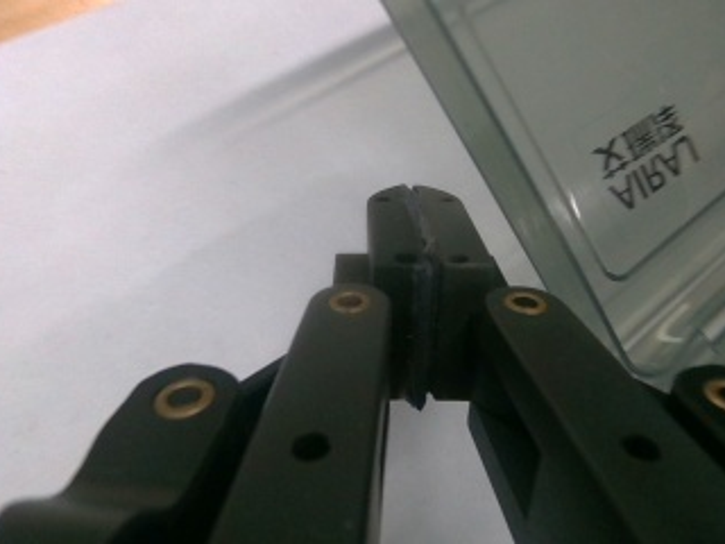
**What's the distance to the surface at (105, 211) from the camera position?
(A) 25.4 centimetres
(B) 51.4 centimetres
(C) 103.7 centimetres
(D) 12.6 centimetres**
D

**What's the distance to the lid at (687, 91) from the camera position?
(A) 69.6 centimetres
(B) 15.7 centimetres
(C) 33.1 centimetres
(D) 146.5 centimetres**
B

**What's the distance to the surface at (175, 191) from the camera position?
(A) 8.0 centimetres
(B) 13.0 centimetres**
B

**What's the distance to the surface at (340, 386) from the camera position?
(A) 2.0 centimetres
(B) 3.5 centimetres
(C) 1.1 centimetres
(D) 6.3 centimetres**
D

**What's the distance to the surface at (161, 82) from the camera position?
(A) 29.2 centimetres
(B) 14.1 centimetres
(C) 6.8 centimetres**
B

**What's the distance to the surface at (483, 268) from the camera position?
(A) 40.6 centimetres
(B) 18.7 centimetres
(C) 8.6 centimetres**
C

